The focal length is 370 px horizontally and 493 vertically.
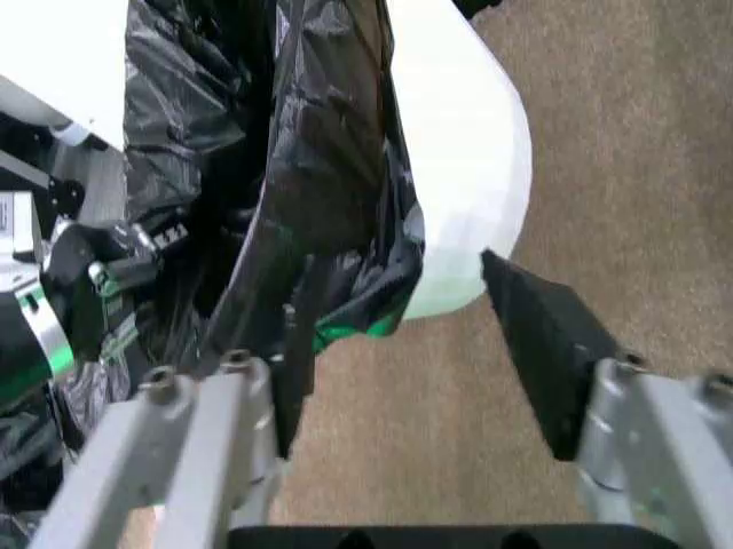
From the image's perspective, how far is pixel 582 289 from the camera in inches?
16.36

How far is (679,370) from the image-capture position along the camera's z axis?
35.7 cm

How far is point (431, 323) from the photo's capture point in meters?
0.51

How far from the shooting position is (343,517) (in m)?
0.51
